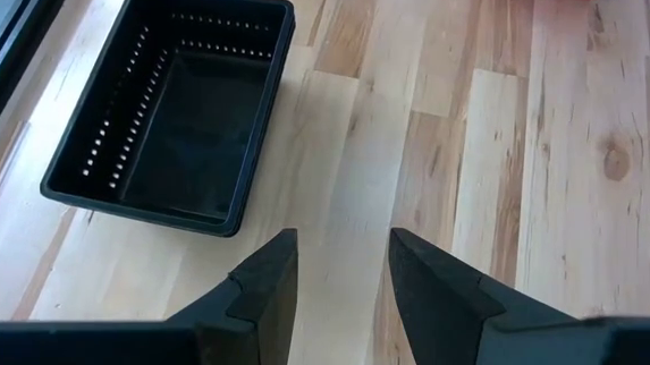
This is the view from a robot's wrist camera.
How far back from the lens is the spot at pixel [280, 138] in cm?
The spot at pixel [280, 138] has a depth from the camera of 28.0 cm.
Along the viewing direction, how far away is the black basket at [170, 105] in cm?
The black basket at [170, 105] lies at roughly 28.3 cm from the camera.
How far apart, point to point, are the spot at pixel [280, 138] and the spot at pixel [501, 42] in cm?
Going straight from the spot at pixel [280, 138] to the spot at pixel [501, 42] covers 20.0 cm.
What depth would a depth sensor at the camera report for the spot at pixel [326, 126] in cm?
The picture puts the spot at pixel [326, 126] at a depth of 28.4 cm.
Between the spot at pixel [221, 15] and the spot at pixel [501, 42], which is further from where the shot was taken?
Of the two, the spot at pixel [501, 42] and the spot at pixel [221, 15], the farther is the spot at pixel [501, 42].
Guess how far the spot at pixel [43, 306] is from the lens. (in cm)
The depth of the spot at pixel [43, 306] is 24.0 cm.
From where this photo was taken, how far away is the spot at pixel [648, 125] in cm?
As far as I can tell, the spot at pixel [648, 125] is 28.0 cm from the camera.
